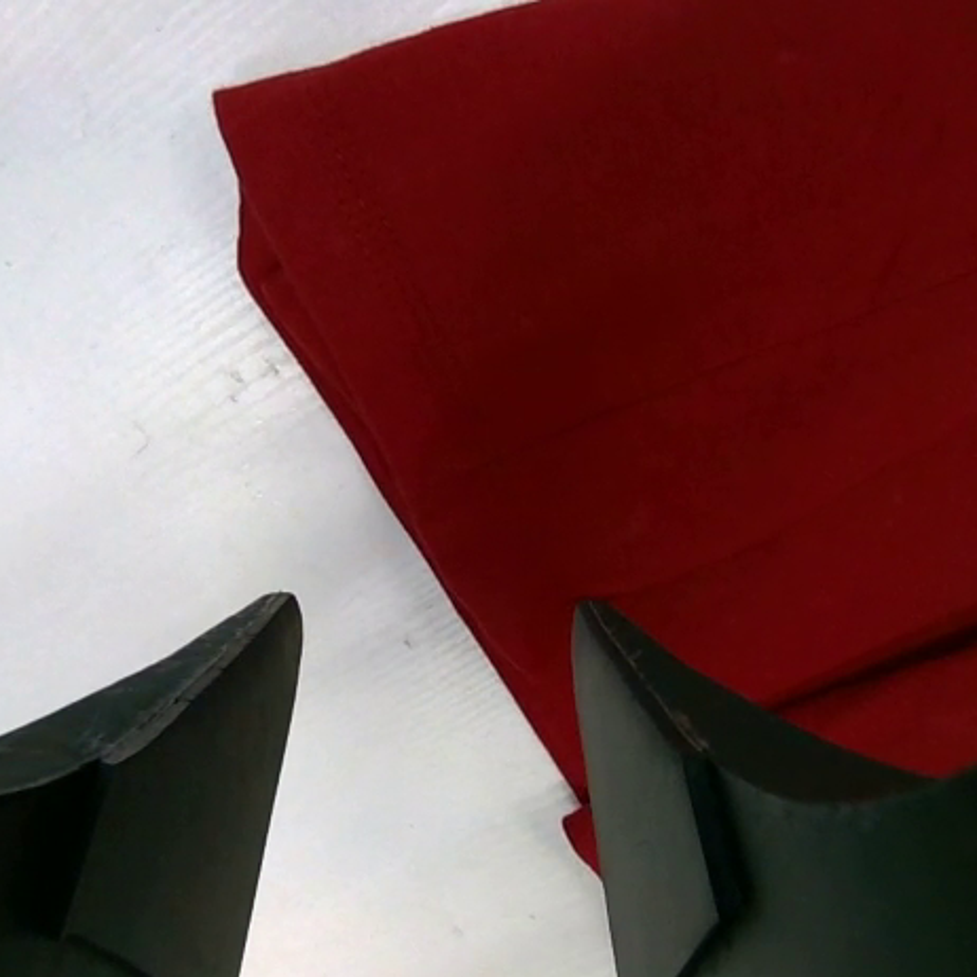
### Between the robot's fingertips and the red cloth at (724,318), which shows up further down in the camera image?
The robot's fingertips.

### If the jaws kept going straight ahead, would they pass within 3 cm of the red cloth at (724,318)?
No.

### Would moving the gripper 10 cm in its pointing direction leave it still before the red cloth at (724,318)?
No.

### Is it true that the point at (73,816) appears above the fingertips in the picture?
No.

